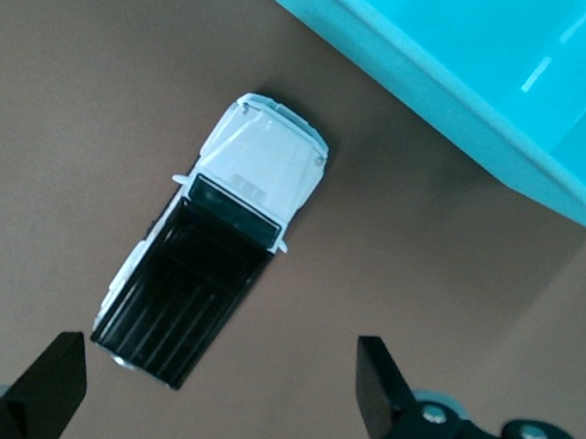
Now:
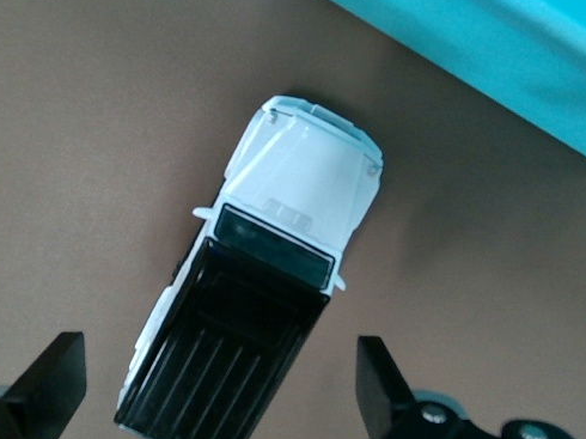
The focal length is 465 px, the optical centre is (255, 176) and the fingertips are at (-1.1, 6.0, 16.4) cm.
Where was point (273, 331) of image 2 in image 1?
[226, 276]
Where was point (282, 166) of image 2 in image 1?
[247, 150]
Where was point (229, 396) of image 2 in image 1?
[185, 325]
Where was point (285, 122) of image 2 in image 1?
[253, 115]
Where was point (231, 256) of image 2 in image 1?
[200, 215]
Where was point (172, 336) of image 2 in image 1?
[145, 274]
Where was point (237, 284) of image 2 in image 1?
[202, 237]
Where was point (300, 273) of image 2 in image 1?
[254, 235]
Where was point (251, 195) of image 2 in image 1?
[220, 170]
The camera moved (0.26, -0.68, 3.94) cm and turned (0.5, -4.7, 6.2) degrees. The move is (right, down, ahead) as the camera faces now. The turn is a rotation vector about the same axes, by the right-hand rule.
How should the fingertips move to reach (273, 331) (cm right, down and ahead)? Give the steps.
In image 1: (226, 276)
Lens distortion: small
Corrected for the turn = (226, 276) rotated by (-0.5, 4.7, -6.2) degrees = (275, 281)
Shift in y = 281 − 331 = -50 px
Pixels from centre = 281 − 176 = 105 px
Depth = (focal length × move down − pixels from centre × move ahead) ÷ shift = (465 × (-0.68) − 105 × 3.94) ÷ (-50) = (-316.2 − 413.7) ÷ (-50) = -729.9 ÷ (-50) = 14.6 cm
Right of the camera = (x − centre x) × depth ÷ focal length = (273 − 255) × 14.6 ÷ 465 = 0.6 cm
Down from the camera = (y − centre y) × depth ÷ focal length = (331 − 176) × 14.6 ÷ 465 = 4.9 cm
Offset = (right, down, depth) − fingertips = (0.6, 4.9, 14.6) − (-1.1, 6.0, 16.4) = (1.7, -1.1, -1.8) cm
Would closing now pinch that exact spot? maybe
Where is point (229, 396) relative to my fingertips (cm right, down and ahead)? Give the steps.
In image 1: (185, 325)
Lens distortion: small
Corrected for the turn = (185, 325) rotated by (-0.5, 4.7, -6.2) degrees = (240, 333)
Shift in y = 333 − 396 = -63 px
Pixels from centre = 333 − 176 = 157 px
Depth = (focal length × move down − pixels from centre × move ahead) ÷ shift = (465 × (-0.68) − 157 × 3.94) ÷ (-63) = (-316.2 − 618.58) ÷ (-63) = -934.78 ÷ (-63) = 14.8 cm
Right of the camera = (x − centre x) × depth ÷ focal length = (229 − 255) × 14.8 ÷ 465 = -0.8 cm
Down from the camera = (y − centre y) × depth ÷ focal length = (396 − 176) × 14.8 ÷ 465 = 7.0 cm
Offset = (right, down, depth) − fingertips = (-0.8, 7.0, 14.8) − (-1.1, 6.0, 16.4) = (0.3, 1.0, -1.6) cm
Would closing now pinch that exact spot? yes
